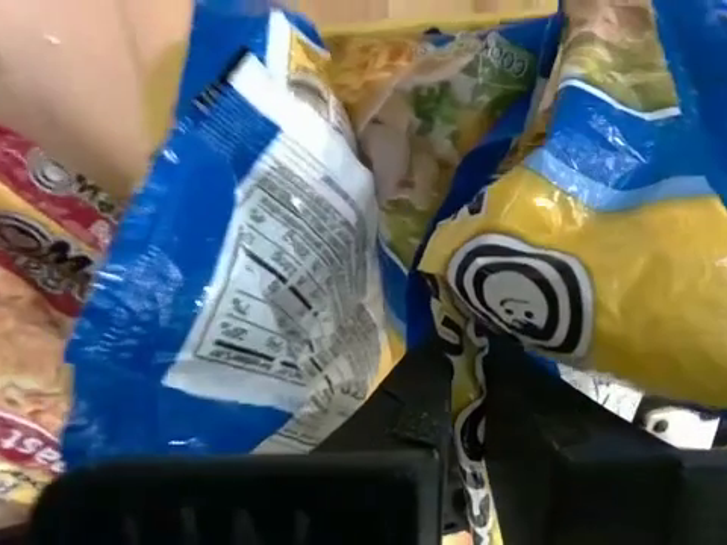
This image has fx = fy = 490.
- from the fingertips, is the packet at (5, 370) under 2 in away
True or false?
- False
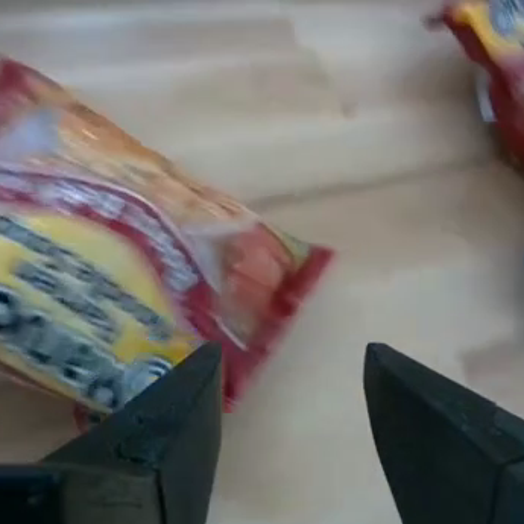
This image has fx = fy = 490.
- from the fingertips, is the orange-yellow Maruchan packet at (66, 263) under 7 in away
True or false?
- True
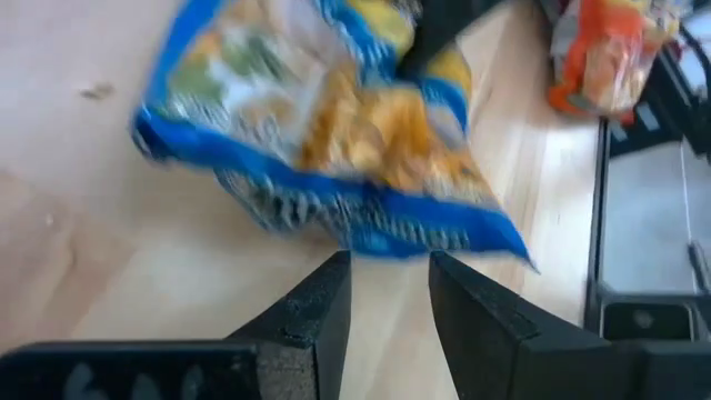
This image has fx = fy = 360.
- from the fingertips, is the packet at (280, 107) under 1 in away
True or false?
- False
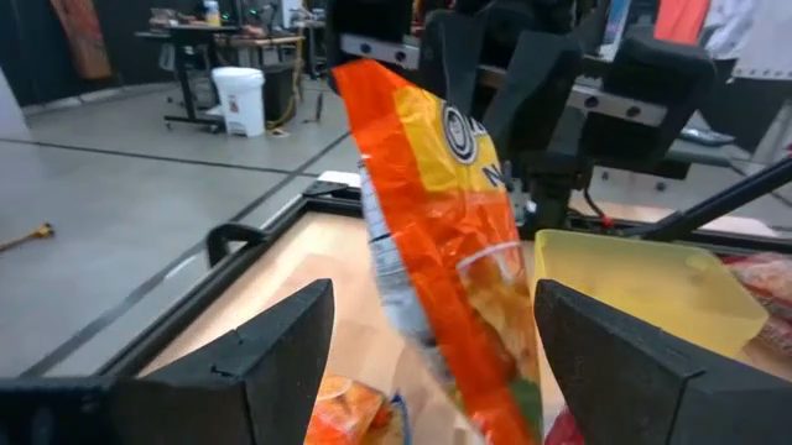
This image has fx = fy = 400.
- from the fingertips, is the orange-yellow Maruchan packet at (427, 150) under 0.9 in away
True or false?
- False
